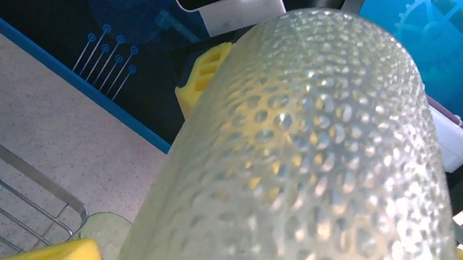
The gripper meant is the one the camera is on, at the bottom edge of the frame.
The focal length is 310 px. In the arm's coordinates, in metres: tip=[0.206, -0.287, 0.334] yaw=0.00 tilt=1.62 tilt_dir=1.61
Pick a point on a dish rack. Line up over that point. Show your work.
Dish rack: at (15, 224)
Where the gripper would land: below the picture
Gap right in the picture: about -0.125 m
Gap up in the picture: about 0.229 m
Picture right, in the arm's axes = (cos(yaw), sin(yaw)) = (cos(0.00), sin(0.00)) = (1.000, 0.000)
Picture up, in the arm's axes = (-sin(yaw), cos(yaw)) = (0.000, 1.000)
Move = gap right * picture right + gap up * picture up = -0.125 * (1.000, 0.000) + 0.229 * (0.000, 1.000) = (-0.125, 0.229) m
New position = tip + move = (0.206, -0.287) + (-0.125, 0.229) = (0.081, -0.058) m
Length of the move = sqrt((-0.125)^2 + 0.229^2) = 0.261 m
Lined up before the move (within 0.02 m)? 0.261 >= 0.02, so no
